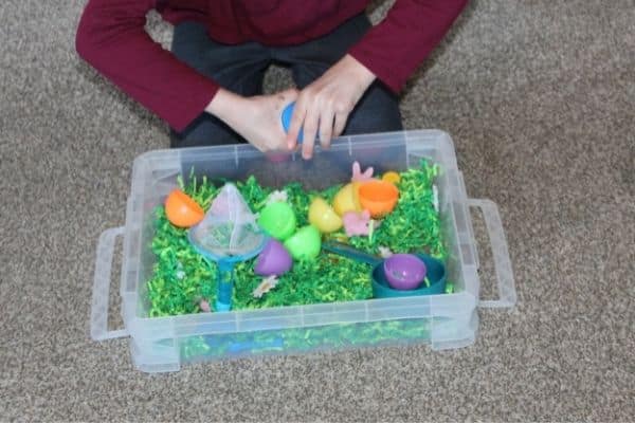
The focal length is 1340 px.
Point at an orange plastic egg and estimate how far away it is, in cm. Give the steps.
Position in the image: (378, 197)
Edge pixels: (358, 192), (396, 201)
Apparent size = √((396 - 358)² + (201 - 192)²) = 39 px
Real size ≈ 4.3 cm
Distance from the camera = focal length · real size / apparent size = 1340 · 4.3 / 39 = 147.7 cm
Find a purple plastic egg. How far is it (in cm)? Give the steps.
Position in the image: (404, 271)
Edge pixels: (384, 268), (424, 275)
Apparent size = √((424 - 384)² + (275 - 268)²) = 41 px
Real size ≈ 4.3 cm
Distance from the camera = focal length · real size / apparent size = 1340 · 4.3 / 41 = 140.5 cm
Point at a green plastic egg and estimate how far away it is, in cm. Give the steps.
Position in the image: (277, 220)
Edge pixels: (267, 205), (289, 236)
Apparent size = √((289 - 267)² + (236 - 205)²) = 38 px
Real size ≈ 4.2 cm
Distance from the camera = focal length · real size / apparent size = 1340 · 4.2 / 38 = 148.1 cm
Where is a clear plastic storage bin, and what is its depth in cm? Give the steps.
Position in the image: (313, 317)
Edge pixels: (94, 279), (504, 241)
Apparent size = √((504 - 94)² + (279 - 241)²) = 412 px
Real size ≈ 43.7 cm
Distance from the camera = focal length · real size / apparent size = 1340 · 43.7 / 412 = 142.1 cm
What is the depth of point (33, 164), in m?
1.637
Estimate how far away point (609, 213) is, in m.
1.540
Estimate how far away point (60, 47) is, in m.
1.787
